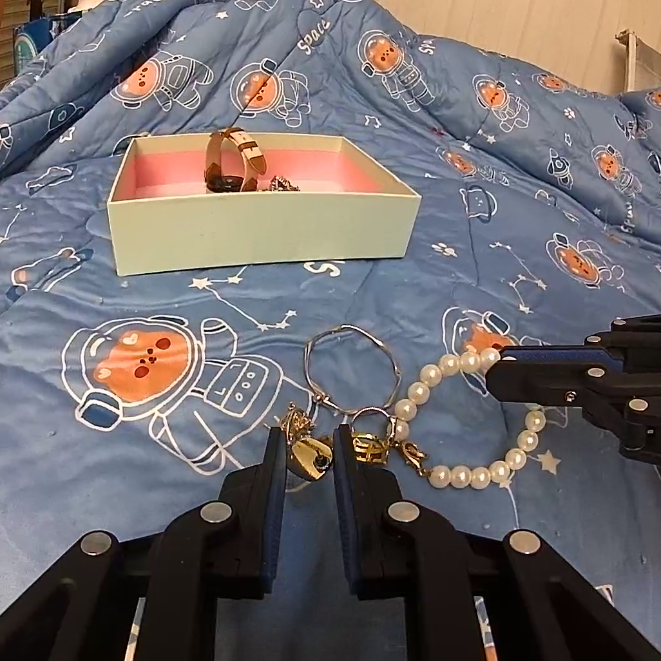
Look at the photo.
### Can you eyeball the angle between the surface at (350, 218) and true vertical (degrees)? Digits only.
0

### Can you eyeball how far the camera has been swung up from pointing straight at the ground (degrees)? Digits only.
50

